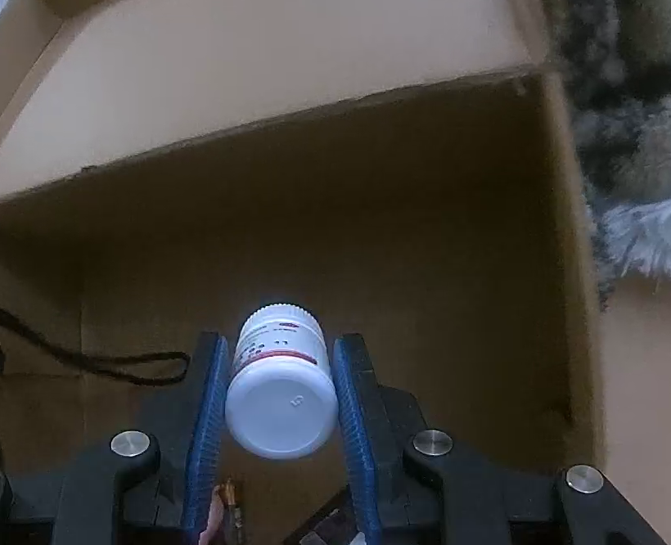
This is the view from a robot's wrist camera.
Along the viewing direction, how far away is the point at 337,378, in mm? Reply in plain English.
Answer: It's roughly 111 mm from the lens.
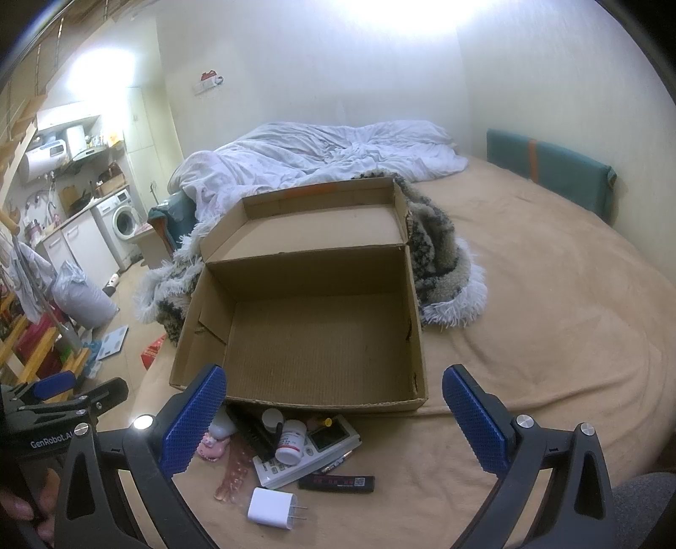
Along the viewing direction, how far away is the point at 307,119, in mm? Reply in plain English.
Answer: It's roughly 1438 mm from the lens.
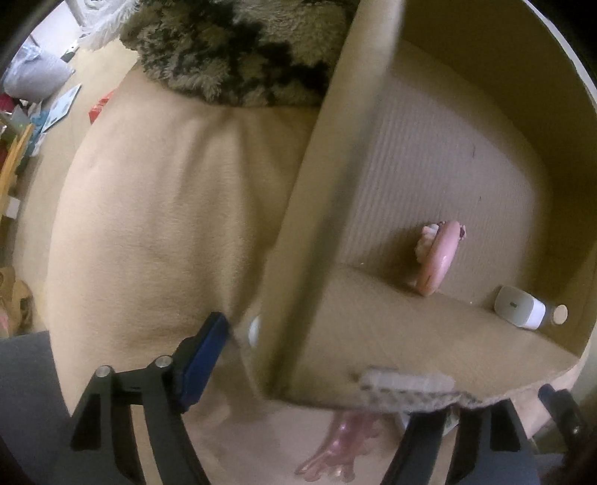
Along the viewing direction, how far away is the point at 221,187, in mm? Reply in plain English.
Answer: It's roughly 110 mm from the lens.
